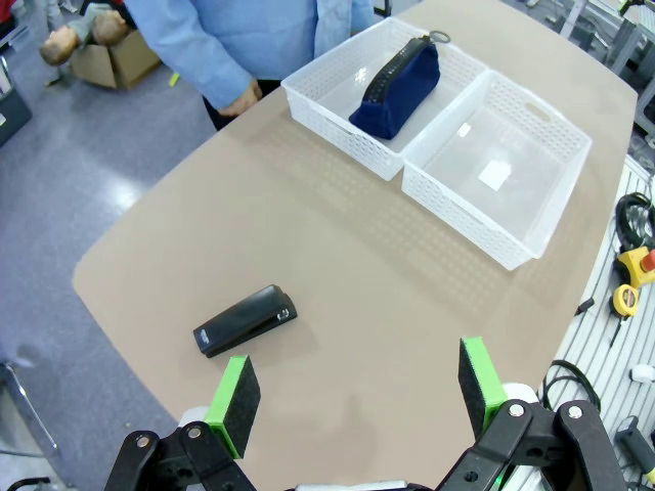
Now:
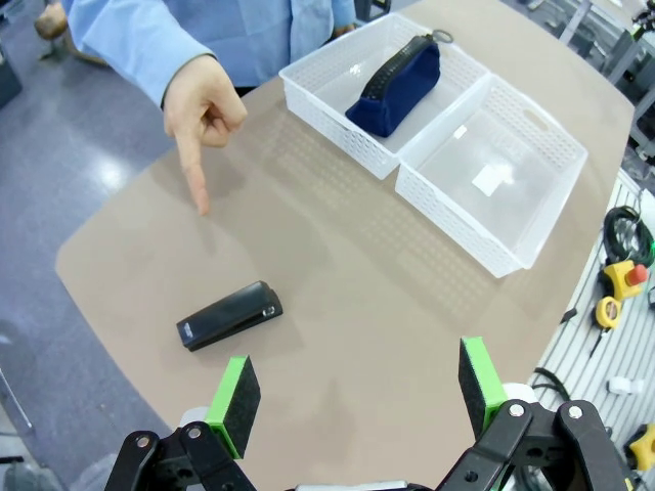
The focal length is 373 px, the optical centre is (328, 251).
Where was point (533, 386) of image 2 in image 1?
[554, 379]
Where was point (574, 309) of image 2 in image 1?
[591, 299]
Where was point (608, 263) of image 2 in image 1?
[622, 251]
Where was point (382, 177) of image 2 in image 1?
[388, 178]
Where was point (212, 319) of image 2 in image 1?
[227, 325]
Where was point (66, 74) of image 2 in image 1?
[74, 99]
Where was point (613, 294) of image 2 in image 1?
[629, 281]
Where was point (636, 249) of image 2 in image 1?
[649, 235]
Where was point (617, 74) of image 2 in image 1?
[620, 63]
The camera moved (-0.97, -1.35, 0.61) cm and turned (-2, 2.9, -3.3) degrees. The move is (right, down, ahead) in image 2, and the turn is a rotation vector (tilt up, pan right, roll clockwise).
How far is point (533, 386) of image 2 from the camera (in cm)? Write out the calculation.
In image 1: (554, 379)
Lens distortion: too large to triangulate
Estimated depth ≈ 55.4 cm
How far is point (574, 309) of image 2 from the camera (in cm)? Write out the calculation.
In image 1: (591, 299)
Lens distortion: too large to triangulate
Estimated depth ≈ 60.0 cm
